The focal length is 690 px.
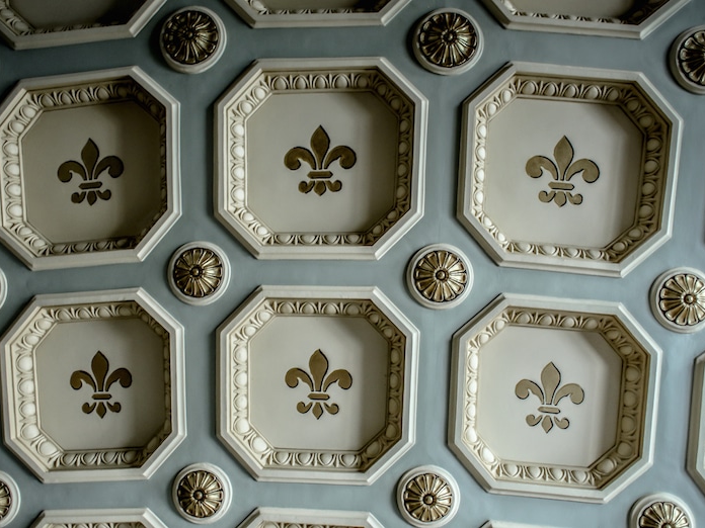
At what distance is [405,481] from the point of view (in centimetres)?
469

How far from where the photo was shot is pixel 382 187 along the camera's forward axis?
4574 mm

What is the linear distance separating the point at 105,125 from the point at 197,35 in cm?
90

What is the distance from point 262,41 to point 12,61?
65.2 inches

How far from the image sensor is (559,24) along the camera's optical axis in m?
4.21

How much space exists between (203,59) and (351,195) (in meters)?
1.28

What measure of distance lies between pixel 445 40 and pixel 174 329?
2558 millimetres

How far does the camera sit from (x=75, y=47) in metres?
4.46

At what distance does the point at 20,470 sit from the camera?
16.1 feet

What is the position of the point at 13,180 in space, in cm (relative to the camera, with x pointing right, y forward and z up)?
(-229, 467, 56)

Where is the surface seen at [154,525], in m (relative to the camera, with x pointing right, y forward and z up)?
(-1.38, 4.81, -1.82)

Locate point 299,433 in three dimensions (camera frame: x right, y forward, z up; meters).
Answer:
(-0.37, 4.83, -1.19)

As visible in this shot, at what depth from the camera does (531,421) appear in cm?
472

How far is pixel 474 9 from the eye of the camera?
428 cm

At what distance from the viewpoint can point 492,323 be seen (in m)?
4.58

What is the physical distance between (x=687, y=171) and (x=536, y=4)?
141cm

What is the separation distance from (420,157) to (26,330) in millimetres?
2920

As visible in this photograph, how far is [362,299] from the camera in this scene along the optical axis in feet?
14.9
